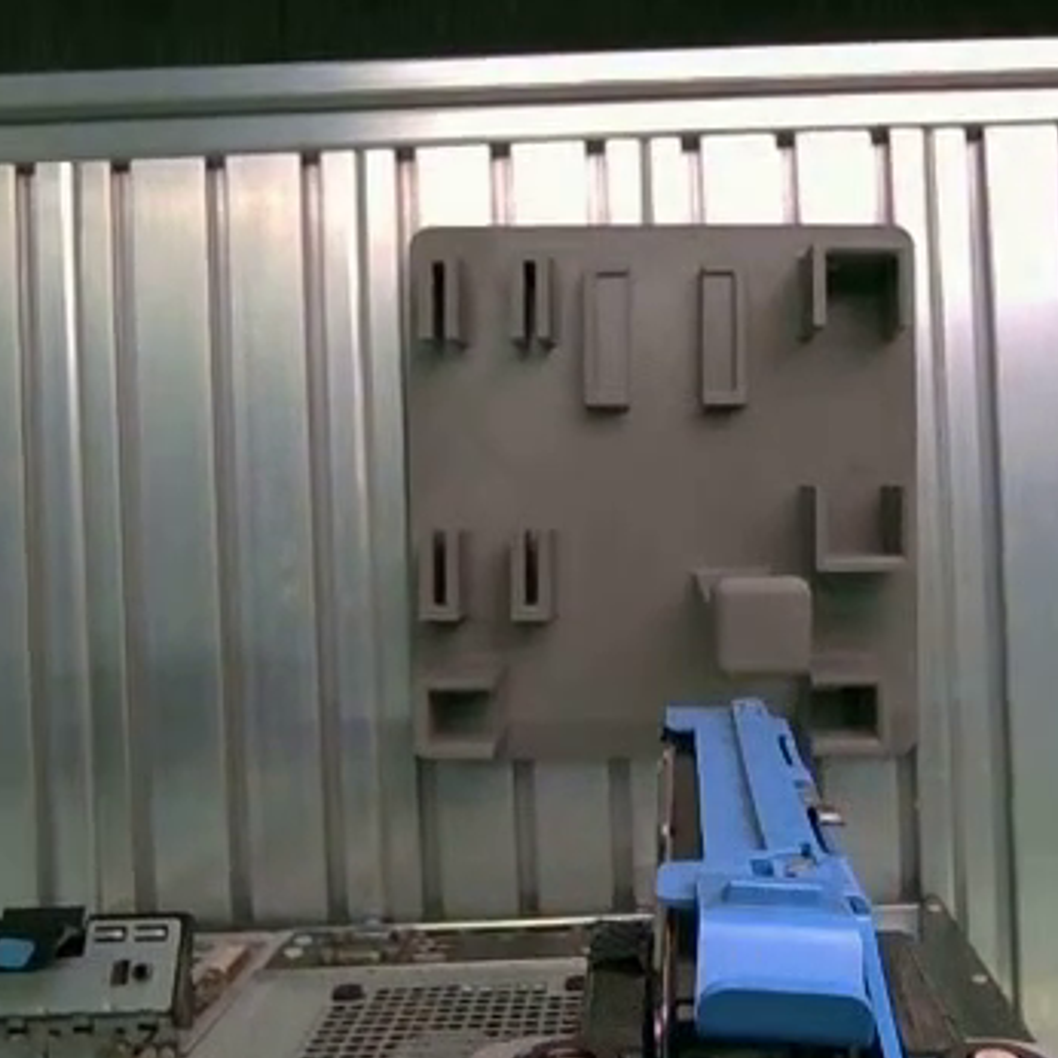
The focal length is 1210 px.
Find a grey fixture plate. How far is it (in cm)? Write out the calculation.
Location: (658, 417)
Opposite edges: (412, 496), (917, 491)
Apparent size = √((917 − 412)² + (496 − 491)²) = 505 px
True size ≈ 20.2 cm
Distance from the camera = focal length × true size / apparent size = 1210 × 20.2 / 505 = 48.4 cm
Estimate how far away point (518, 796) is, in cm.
50.2
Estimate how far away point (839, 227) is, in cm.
49.1
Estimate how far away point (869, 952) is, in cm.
12.0
